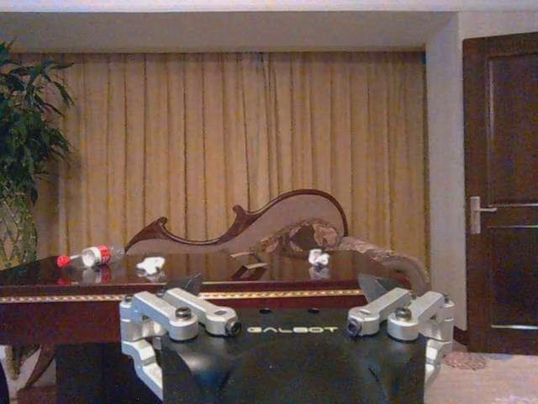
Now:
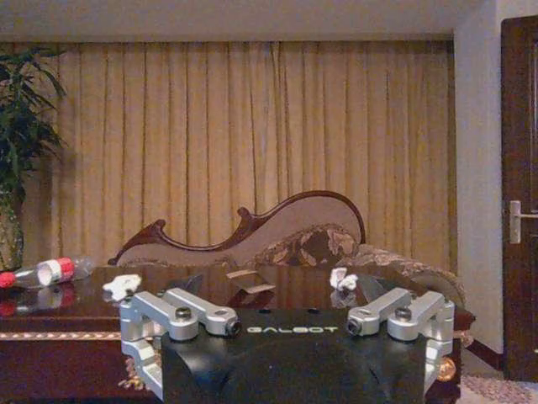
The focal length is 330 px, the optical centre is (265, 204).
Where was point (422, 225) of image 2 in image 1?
[401, 220]
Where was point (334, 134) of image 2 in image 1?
[320, 137]
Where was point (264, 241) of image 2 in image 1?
[257, 235]
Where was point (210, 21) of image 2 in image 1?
[206, 36]
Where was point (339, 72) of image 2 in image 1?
[324, 81]
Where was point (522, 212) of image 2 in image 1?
[481, 206]
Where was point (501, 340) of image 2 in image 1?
[465, 318]
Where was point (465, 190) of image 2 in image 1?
[436, 188]
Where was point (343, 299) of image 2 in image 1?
[318, 271]
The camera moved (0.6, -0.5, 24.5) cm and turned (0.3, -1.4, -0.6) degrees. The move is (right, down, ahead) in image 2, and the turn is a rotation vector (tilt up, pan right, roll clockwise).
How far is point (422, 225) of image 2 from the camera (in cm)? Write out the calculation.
Same point in image 1: (401, 220)
Lens distortion: small
Corrected for the turn = (401, 220) rotated by (-0.3, 1.4, 0.6) degrees = (410, 223)
Disparity in x = 410 - 422 = -12 px
Pixels from centre = 410 - 265 = 145 px
Depth = (focal length * move right - pixels from centre * move ahead) / disparity = (330 * 0.6 - 145 * 24.5) / (-12) = (198 - 3552.5) / (-12) = -3354.5 / (-12) = 279.5 cm
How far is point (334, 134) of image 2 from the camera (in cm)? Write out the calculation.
Same point in image 1: (320, 137)
Lens distortion: small
Corrected for the turn = (320, 137) rotated by (-0.3, 1.4, 0.6) degrees = (329, 139)
Disparity in x = 329 - 334 = -5 px, too small to triangulate
Depth: about 275.2 cm
